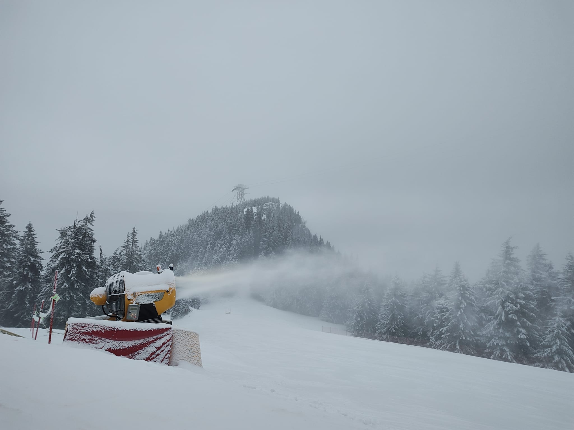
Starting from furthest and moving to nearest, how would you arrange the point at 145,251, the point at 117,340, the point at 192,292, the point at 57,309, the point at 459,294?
the point at 145,251 > the point at 192,292 > the point at 459,294 > the point at 57,309 > the point at 117,340

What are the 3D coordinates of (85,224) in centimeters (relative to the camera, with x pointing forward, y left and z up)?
(2906, 1927, -95)

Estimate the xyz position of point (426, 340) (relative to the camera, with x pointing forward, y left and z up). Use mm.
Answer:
(40531, -18635, -16799)

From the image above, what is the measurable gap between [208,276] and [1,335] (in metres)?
54.8

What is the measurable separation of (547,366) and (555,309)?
17.3 feet

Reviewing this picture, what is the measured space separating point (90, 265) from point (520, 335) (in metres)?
40.5

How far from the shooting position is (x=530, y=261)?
103 ft

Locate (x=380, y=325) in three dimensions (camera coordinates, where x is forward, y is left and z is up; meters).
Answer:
(45.75, -14.14, -16.76)

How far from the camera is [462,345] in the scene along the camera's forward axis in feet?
110

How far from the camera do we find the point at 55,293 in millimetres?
7254

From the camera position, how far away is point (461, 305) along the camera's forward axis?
3441 centimetres

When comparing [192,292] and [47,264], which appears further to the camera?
[192,292]

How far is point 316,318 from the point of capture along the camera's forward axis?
65.2m

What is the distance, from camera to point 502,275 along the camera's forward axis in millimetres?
31000

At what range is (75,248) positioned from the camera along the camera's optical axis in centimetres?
2691

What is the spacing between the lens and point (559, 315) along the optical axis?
1078 inches

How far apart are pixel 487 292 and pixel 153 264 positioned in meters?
51.7

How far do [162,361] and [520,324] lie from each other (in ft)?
114

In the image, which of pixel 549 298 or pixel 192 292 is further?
pixel 192 292

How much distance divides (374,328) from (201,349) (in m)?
42.8

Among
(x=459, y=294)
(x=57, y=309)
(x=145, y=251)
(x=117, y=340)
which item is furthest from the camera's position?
(x=145, y=251)

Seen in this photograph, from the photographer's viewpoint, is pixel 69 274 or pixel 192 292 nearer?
pixel 69 274

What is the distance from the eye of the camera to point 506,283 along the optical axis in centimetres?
3067
